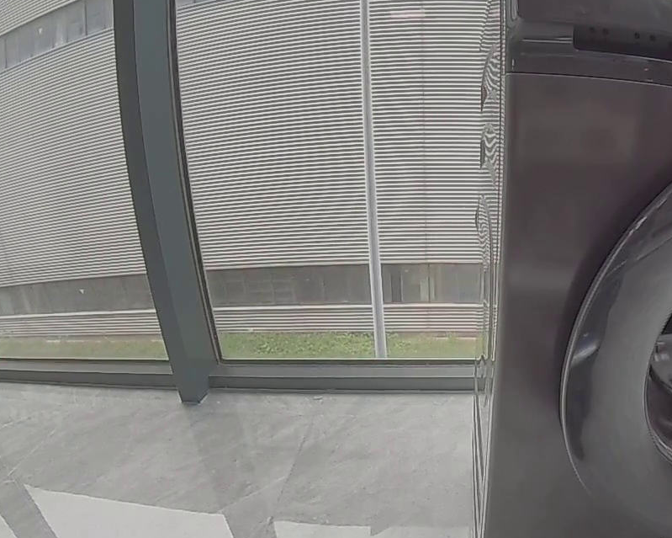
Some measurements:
Question: How much farther into the scene does the spot at (317, 243) lie than the spot at (471, 492) (meters)? Leave out the unit.
Answer: 0.44

Question: Could you estimate how far the spot at (37, 320) is from the camera (meters)? Leave out the unit.
Answer: 1.55

Question: What's the camera depth reading for the spot at (215, 250) (meters)? Leave out the unit.
Answer: 1.30

